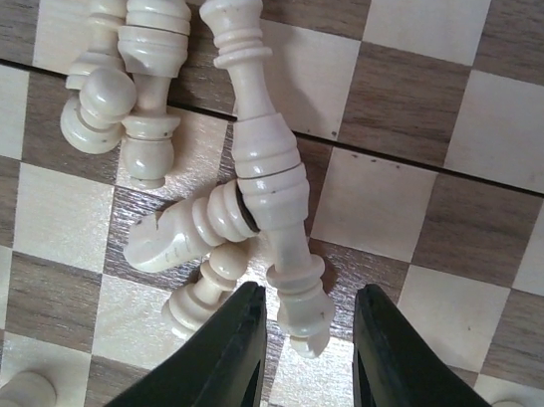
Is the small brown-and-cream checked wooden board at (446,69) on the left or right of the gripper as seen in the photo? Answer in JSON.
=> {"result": "right"}
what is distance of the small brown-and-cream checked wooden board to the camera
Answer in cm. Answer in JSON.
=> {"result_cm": 10.5}
